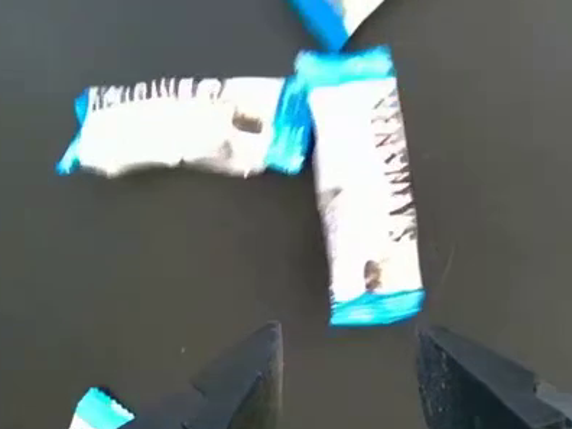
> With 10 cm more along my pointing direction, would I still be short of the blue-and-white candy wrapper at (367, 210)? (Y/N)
N.
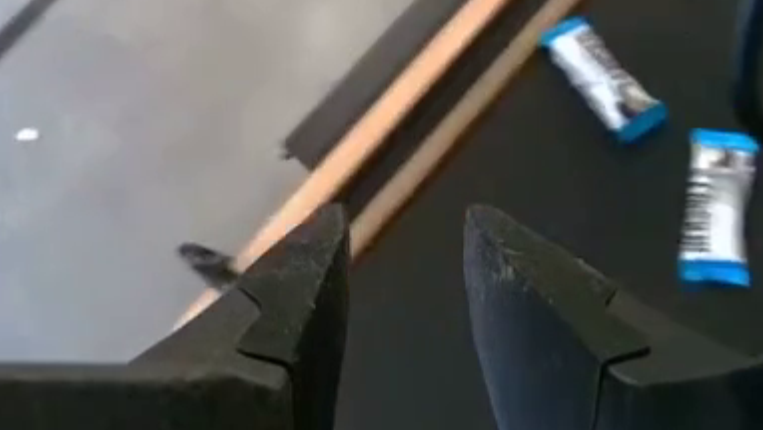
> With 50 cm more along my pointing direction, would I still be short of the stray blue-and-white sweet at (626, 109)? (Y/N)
N.
